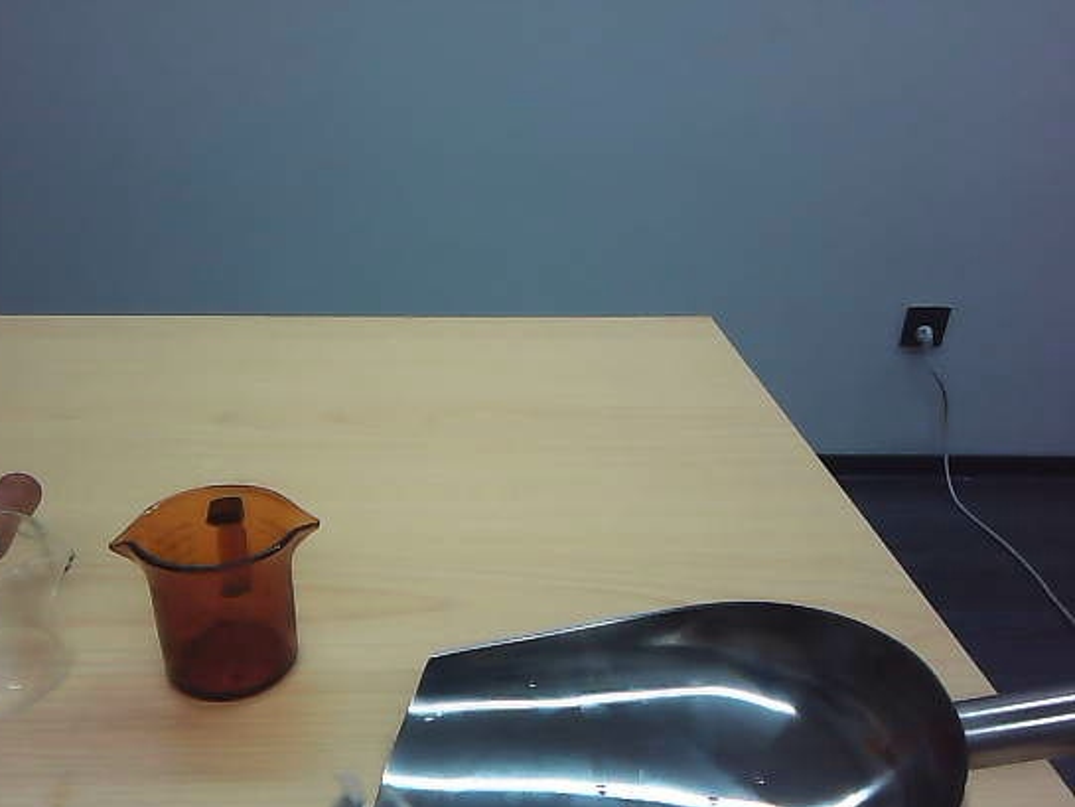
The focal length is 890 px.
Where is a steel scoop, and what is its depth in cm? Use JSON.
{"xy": [681, 756], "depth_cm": 27.8}
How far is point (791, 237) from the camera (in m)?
1.777
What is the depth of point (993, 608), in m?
1.631
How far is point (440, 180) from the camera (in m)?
1.662
